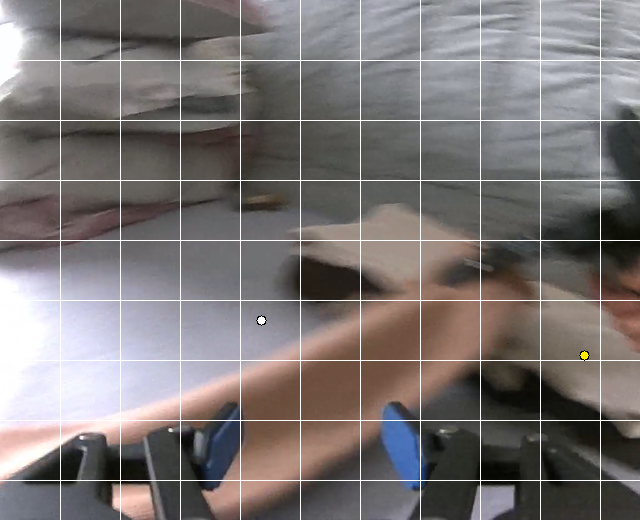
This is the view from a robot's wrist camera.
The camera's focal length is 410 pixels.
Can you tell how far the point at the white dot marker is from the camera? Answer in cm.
Close to 36.5 centimeters.
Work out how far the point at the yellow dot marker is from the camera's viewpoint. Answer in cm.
28.0 centimeters or so.
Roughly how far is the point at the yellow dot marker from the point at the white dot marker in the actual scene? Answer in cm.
I get 28.6 centimeters.
